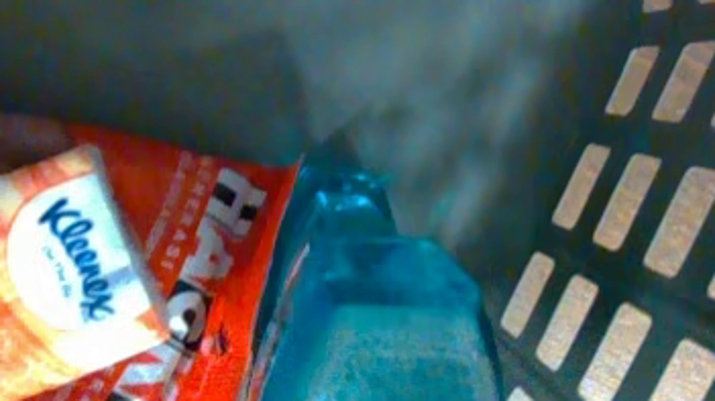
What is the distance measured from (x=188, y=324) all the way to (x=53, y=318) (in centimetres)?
4.1

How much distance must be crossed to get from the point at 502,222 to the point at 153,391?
0.395ft

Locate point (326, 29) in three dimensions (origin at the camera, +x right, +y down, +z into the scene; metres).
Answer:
(-0.009, -0.052, 0.205)

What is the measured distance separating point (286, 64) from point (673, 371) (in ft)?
0.448

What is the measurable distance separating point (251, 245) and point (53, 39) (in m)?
0.084

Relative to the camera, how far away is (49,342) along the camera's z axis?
15.2cm

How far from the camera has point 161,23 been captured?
0.200 meters

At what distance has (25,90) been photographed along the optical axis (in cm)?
19.9

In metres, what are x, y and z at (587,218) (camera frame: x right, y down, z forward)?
(0.066, 0.005, 0.190)

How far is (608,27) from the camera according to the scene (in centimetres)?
20.6

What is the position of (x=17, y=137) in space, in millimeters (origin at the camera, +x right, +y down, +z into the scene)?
(-88, -16, 173)

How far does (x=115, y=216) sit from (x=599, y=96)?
5.72 inches

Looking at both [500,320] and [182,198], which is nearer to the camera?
[182,198]

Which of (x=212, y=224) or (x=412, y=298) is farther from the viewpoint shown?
(x=212, y=224)

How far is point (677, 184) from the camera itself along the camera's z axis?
0.160m

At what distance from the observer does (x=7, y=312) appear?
148 mm

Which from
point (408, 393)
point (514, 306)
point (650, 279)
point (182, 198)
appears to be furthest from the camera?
point (514, 306)

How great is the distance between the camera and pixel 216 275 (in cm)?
19.0

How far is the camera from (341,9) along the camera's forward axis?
20.4cm

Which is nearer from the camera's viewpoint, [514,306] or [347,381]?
[347,381]

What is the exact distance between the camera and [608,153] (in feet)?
0.630

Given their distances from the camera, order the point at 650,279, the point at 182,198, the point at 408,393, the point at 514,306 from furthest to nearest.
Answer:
the point at 514,306
the point at 182,198
the point at 650,279
the point at 408,393

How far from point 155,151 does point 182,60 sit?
0.033 metres
